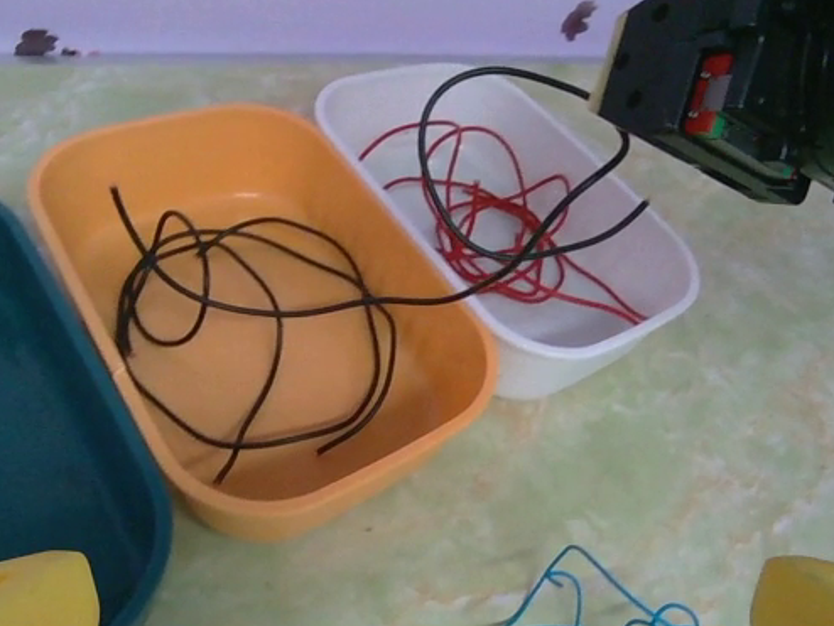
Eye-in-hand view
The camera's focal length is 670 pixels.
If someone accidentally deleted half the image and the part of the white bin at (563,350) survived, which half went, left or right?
left
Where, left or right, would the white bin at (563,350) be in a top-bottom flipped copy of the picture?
right
